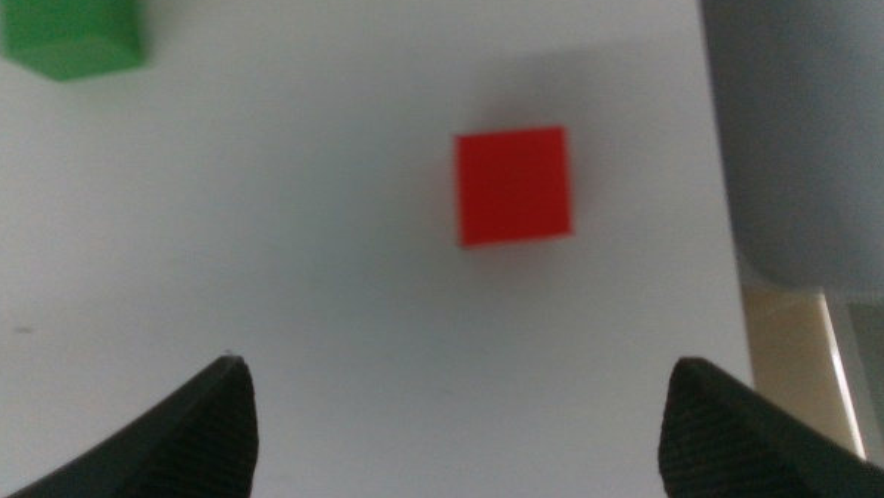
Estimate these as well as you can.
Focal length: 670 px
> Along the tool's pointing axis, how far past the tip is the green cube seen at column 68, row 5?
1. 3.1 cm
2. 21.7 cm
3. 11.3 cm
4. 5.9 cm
2
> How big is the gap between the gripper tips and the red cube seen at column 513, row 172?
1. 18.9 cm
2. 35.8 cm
1
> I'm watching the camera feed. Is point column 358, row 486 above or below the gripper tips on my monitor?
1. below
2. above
1
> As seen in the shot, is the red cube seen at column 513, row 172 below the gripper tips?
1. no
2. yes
1
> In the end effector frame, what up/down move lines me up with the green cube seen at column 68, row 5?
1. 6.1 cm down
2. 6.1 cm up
2
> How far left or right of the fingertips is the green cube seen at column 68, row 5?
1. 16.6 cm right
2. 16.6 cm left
2
